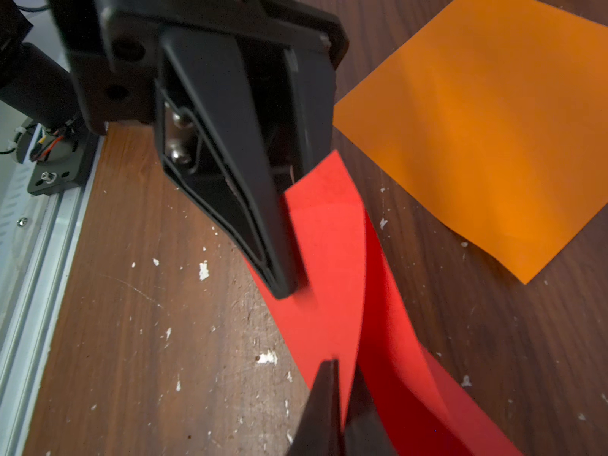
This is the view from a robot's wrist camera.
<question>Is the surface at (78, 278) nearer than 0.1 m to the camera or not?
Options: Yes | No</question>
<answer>No</answer>
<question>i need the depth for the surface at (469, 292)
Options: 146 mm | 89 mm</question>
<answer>146 mm</answer>
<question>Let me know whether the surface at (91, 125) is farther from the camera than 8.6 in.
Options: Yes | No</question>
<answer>No</answer>
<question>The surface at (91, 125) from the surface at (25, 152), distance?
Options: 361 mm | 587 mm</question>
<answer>361 mm</answer>
